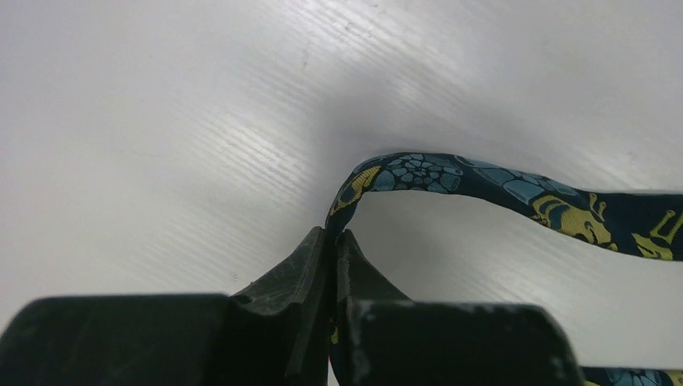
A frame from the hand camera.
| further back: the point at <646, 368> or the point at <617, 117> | The point at <646, 368>. |
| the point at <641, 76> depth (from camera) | 13.6 cm. |
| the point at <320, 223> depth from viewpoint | 16.2 cm. |
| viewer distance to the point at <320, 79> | 14.2 cm. |
